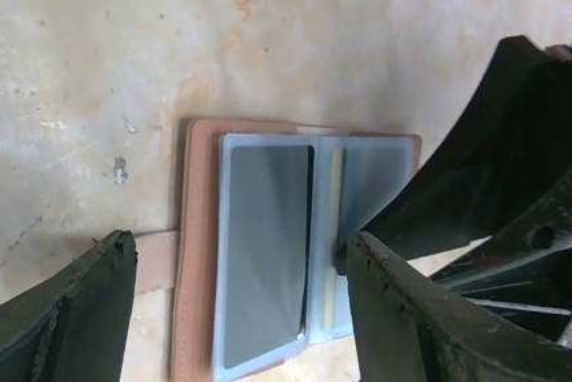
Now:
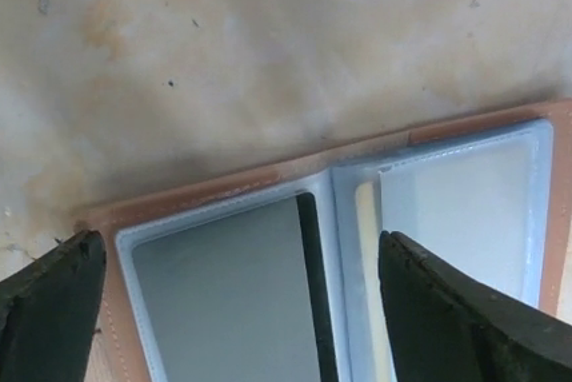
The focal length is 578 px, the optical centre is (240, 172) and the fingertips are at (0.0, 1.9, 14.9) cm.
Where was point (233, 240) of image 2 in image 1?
[277, 165]
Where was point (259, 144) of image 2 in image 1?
[296, 107]
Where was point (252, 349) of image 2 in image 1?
[273, 259]
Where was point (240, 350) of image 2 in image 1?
[267, 258]
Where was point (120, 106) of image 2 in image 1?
[240, 51]
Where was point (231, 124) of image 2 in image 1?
[286, 88]
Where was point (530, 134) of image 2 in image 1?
[407, 144]
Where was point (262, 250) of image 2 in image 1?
[287, 179]
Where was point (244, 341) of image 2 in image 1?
[270, 251]
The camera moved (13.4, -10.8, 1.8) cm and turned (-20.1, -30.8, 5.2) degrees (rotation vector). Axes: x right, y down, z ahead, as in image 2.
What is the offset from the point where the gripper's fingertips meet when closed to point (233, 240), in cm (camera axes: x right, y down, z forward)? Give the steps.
Match in image 1: (277, 165)
Lens distortion: small
Corrected for the turn = (277, 165) rotated by (20.1, 30.8, -5.2) degrees = (647, -101)
Disparity in x = 647 - 233 = 414 px
Pixels from centre = 647 - 240 = 407 px
Depth = (focal length · move right - pixels from centre · move ahead) / disparity = (578 · 13.4 - 407 · 1.8) / 414 = (7745.2 - 732.6) / 414 = 7012.6 / 414 = 16.9 cm
Right of the camera = (x - centre x) · depth / focal length = (233 - 240) · 16.9 / 578 = -0.2 cm
Down from the camera = (y - centre y) · depth / focal length = (240 - 172) · 16.9 / 578 = 2.0 cm
From the fingertips = (right, down, depth) - fingertips = (-0.2, 2.0, 16.9) - (0.0, 1.9, 14.9) = (-0.2, 0.1, 2.0) cm
If I closed now, would that point be between the fingertips? maybe
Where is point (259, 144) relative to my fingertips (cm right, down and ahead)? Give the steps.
Match in image 1: (296, 107)
Lens distortion: small
Corrected for the turn = (296, 107) rotated by (20.1, 30.8, -5.2) degrees = (682, -195)
Disparity in x = 682 - 259 = 423 px
Pixels from centre = 682 - 240 = 442 px
Depth = (focal length · move right - pixels from centre · move ahead) / disparity = (578 · 13.4 - 442 · 1.8) / 423 = (7745.2 - 795.6) / 423 = 6949.6 / 423 = 16.4 cm
Right of the camera = (x - centre x) · depth / focal length = (259 - 240) · 16.4 / 578 = 0.5 cm
Down from the camera = (y - centre y) · depth / focal length = (144 - 172) · 16.4 / 578 = -0.8 cm
From the fingertips = (right, down, depth) - fingertips = (0.5, -0.8, 16.4) - (0.0, 1.9, 14.9) = (0.5, -2.7, 1.5) cm
If I closed now, would that point be between the fingertips? no
